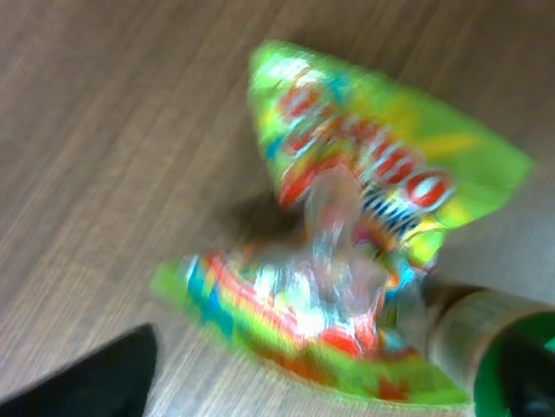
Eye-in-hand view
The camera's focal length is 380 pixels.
Need the left-right offset of the crinkled packet at pixel (x=439, y=172) wrt the fingertips. Answer in cm. Format: JSON Use signs: + is right.

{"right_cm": 5.6}

How far vertically does the crinkled packet at pixel (x=439, y=172) sit from the gripper's forward line, in the gripper's own frame? Answer in cm. Format: JSON Use signs: + is up.

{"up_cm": 0.8}

Tell me how far into the scene the crinkled packet at pixel (x=439, y=172) sits, measured from the camera. Answer in cm. Format: JSON

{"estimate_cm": 19.0}

